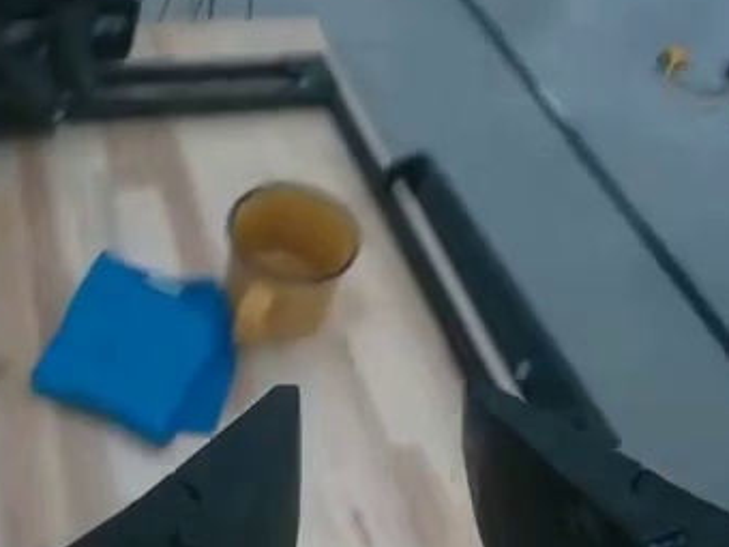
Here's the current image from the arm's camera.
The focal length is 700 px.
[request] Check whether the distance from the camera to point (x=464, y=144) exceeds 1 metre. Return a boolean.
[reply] true
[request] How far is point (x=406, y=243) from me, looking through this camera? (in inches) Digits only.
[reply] 29.3
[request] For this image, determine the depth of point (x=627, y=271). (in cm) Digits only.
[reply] 224.9
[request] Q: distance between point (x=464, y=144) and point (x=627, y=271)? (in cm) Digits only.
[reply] 67.4
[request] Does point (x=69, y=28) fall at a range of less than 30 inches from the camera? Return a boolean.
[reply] true
